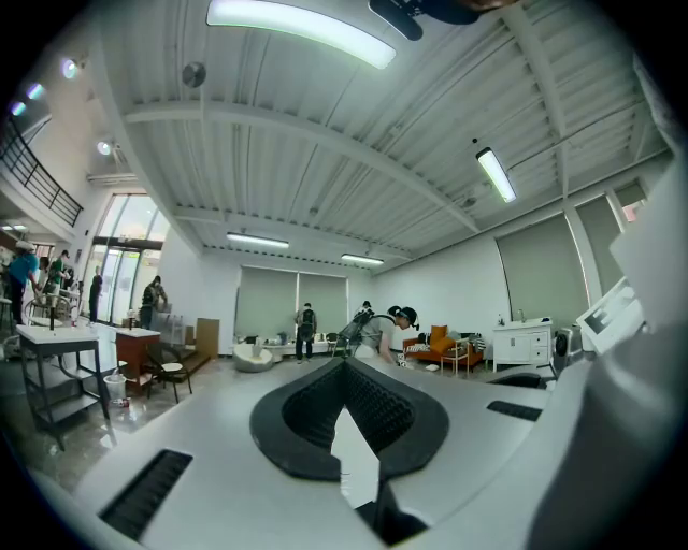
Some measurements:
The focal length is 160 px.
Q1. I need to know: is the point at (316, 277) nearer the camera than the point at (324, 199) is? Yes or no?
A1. no

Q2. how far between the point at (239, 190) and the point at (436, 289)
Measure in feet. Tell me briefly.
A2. roughly 15.3 ft

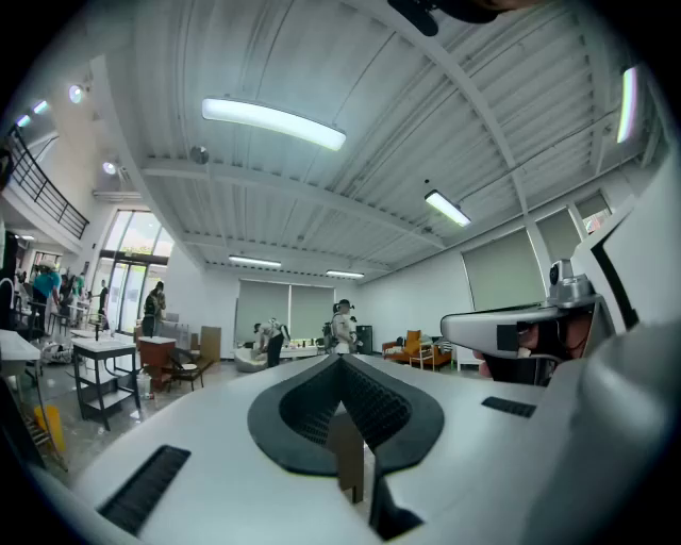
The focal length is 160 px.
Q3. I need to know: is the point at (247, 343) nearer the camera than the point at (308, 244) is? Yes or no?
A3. no

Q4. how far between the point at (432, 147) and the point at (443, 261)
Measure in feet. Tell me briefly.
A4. roughly 10.2 ft

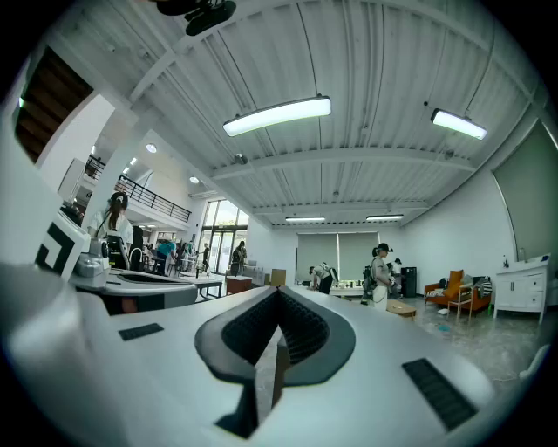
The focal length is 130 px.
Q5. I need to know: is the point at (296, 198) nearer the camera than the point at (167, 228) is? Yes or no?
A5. yes

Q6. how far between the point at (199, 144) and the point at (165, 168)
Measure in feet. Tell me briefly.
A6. roughly 19.6 ft

